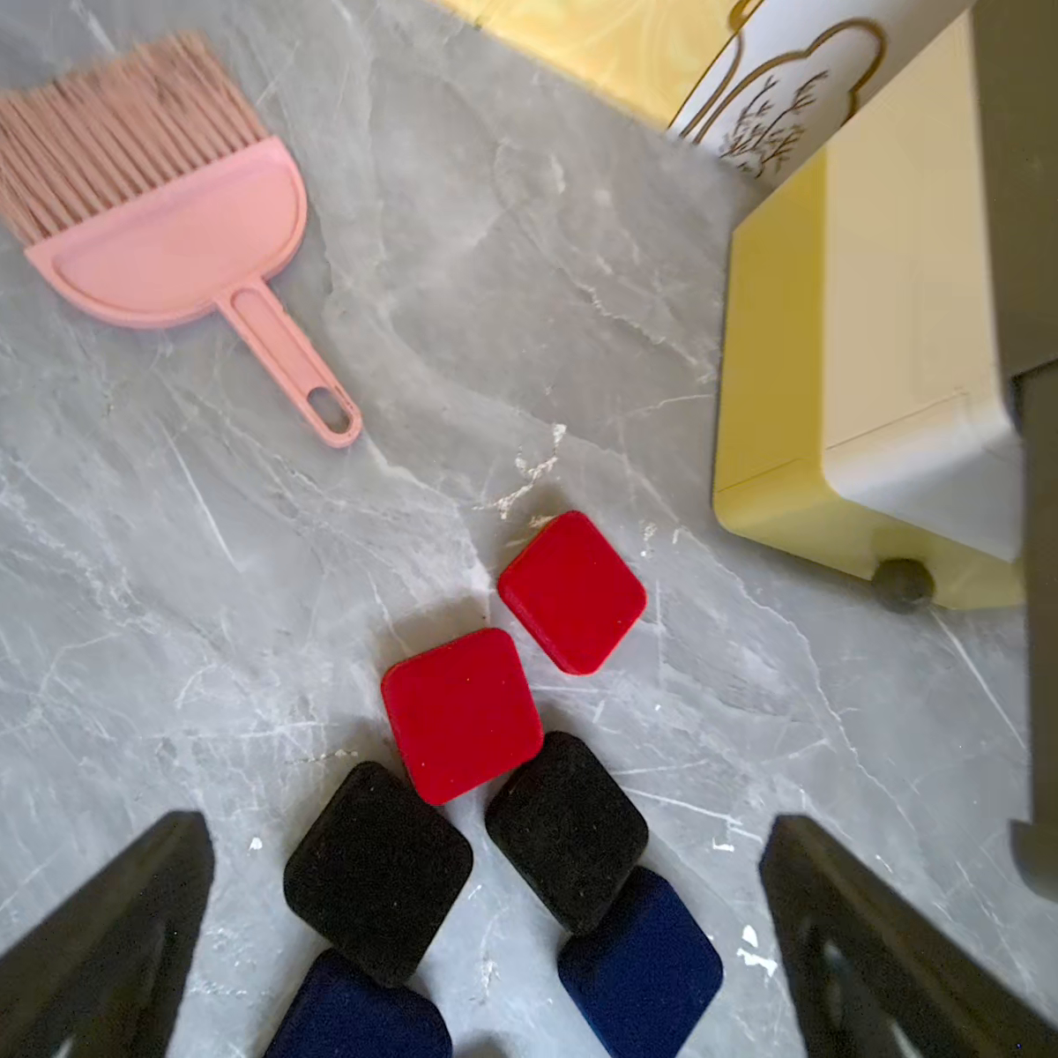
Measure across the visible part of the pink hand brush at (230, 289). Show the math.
Physical size ≈ 19.4 cm
Edges: (58, 79), (353, 440)
Apparent size = √((353 − 58)² + (440 − 79)²) = 466 px
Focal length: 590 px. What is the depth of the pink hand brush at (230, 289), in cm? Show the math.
Depth = focal length × physical size / apparent size = 590 × 19.4 / 466 = 24.6 cm
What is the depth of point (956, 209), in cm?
23.3
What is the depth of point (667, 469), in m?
0.331
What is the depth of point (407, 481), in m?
0.280
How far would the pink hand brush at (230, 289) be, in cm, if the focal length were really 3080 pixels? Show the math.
Depth = focal length × physical size / apparent size = 3080 × 19.4 / 466 = 128.2 cm
